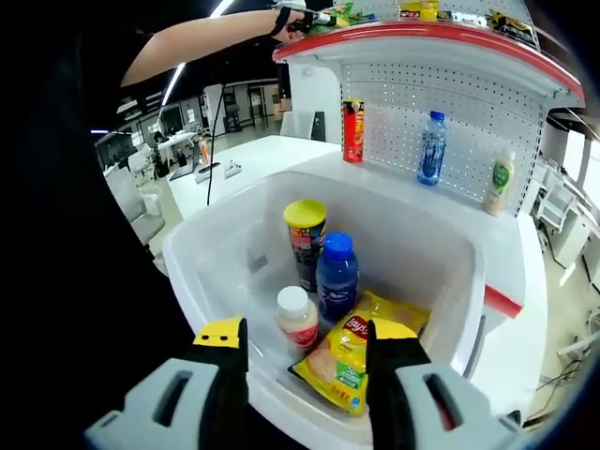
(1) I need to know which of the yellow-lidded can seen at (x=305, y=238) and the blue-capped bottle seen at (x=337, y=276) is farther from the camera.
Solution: yellow-lidded can
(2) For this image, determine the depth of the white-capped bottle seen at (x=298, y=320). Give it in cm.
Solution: 23.2
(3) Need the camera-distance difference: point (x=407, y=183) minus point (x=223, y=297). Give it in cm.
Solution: 11.1
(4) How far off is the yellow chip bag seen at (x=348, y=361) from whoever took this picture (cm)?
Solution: 20.9
